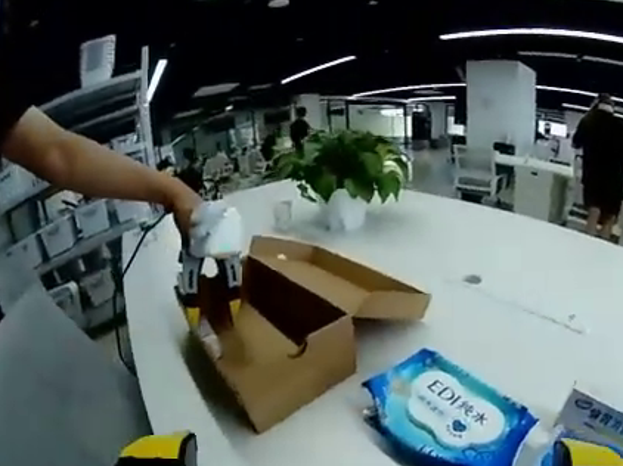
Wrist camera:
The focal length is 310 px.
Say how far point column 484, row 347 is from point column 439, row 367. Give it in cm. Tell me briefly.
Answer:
Somewhere around 11.6 centimeters.
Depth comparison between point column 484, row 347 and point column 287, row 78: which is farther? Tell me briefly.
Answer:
Point column 287, row 78 is the farther one.
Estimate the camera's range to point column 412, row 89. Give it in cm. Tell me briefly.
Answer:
Roughly 567.2 centimeters from the viewpoint.
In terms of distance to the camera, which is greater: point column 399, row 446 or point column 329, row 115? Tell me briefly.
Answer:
Point column 329, row 115 lies farther out.
